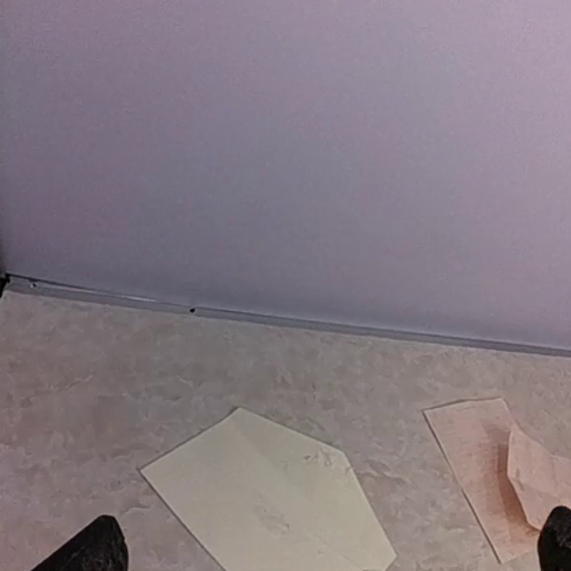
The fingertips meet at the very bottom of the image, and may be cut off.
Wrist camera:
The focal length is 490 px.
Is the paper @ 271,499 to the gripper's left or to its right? left
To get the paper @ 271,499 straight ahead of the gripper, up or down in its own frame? down
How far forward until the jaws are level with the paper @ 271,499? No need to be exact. ~0.24 m
